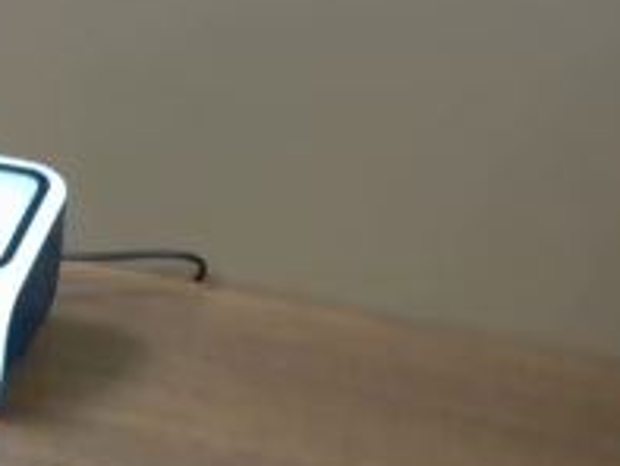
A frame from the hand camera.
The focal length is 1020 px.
Operator: Give me the range from the camera to the point at (470, 215).
Robot: 61.7 centimeters
Operator: i need the depth for the point at (536, 414)
Robot: 55.2 centimeters
Operator: Please tell me the depth of the point at (498, 454) as seen from the camera.
Robot: 50.6 centimeters
Operator: Please report the distance between the lens and the point at (552, 225).
Robot: 61.5 centimeters
Operator: Tell me the distance from the viewpoint to the point at (328, 11).
Robot: 58.3 centimeters
Operator: Please tell me the depth of the point at (234, 322) as seen from the camera.
Robot: 59.4 centimeters
Operator: Give the depth of the point at (215, 262) relative to the camera.
Robot: 64.3 centimeters
Operator: Between the point at (552, 225) and the point at (498, 454), how far is it?
Robot: 16.4 centimeters
